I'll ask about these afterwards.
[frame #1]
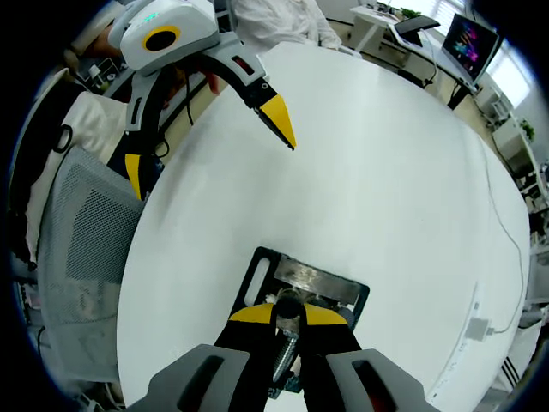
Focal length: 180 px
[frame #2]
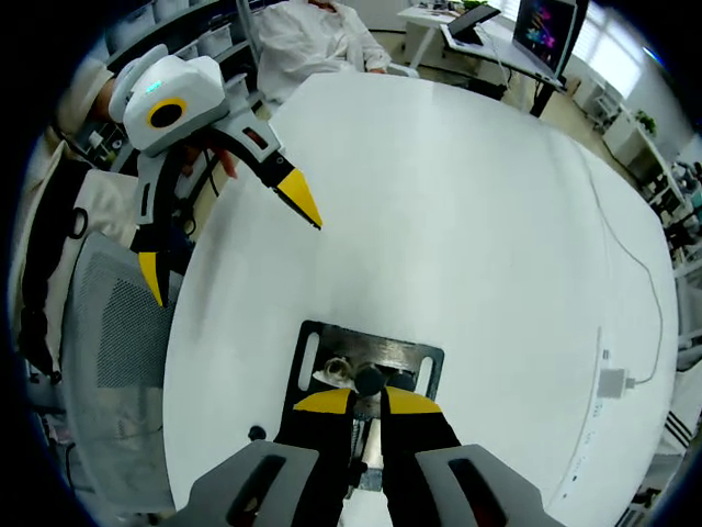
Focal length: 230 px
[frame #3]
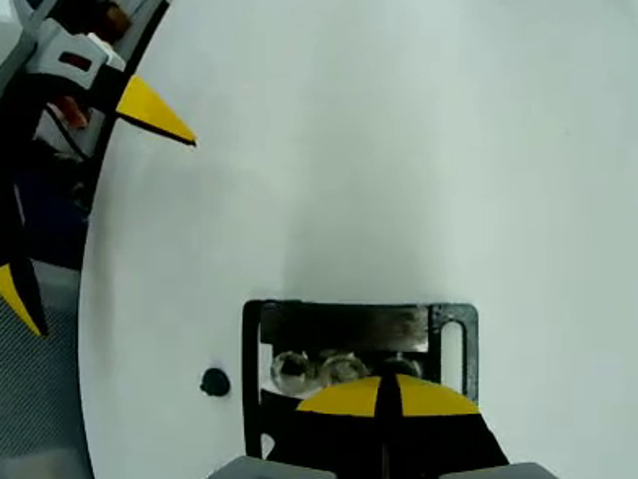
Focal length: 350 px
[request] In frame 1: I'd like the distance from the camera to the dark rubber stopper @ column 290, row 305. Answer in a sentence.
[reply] The estimated depth of the dark rubber stopper @ column 290, row 305 from the camera is 0.118 m.
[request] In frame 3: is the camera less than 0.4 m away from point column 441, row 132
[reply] yes
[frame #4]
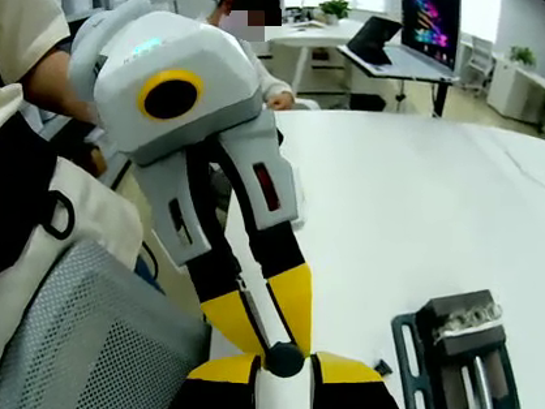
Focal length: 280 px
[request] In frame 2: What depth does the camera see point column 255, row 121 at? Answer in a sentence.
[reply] The estimated depth of point column 255, row 121 from the camera is 0.132 m.
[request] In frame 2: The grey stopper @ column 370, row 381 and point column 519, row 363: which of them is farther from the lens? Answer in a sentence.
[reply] Of the grey stopper @ column 370, row 381 and point column 519, row 363, the camera is farther from point column 519, row 363.
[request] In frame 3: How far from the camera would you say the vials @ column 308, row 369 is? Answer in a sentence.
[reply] Seen from the camera, the vials @ column 308, row 369 lies at a depth of 0.148 m.
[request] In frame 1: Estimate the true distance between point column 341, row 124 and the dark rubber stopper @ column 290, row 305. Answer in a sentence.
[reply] Going straight from point column 341, row 124 to the dark rubber stopper @ column 290, row 305 covers 0.246 m.
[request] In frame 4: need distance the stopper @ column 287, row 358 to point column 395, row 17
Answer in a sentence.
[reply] The real-world distance between the stopper @ column 287, row 358 and point column 395, row 17 is approximately 4.784 m.
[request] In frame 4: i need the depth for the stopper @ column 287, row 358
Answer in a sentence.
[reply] Seen from the camera, the stopper @ column 287, row 358 lies at a depth of 0.109 m.
